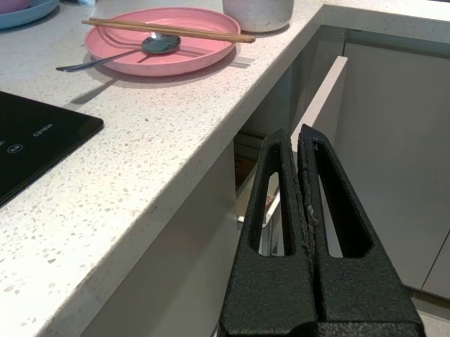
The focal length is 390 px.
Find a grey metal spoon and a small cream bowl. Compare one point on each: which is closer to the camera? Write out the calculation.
Grey metal spoon: at (126, 52), depth: about 49.2 cm
Small cream bowl: at (258, 3), depth: about 55.1 cm
Comparison: 49.2 < 55.1
Closer: grey metal spoon
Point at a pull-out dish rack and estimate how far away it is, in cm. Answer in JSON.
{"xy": [319, 103], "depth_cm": 58.3}
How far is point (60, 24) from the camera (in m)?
0.606
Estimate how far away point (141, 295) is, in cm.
38.6
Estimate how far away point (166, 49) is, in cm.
50.5
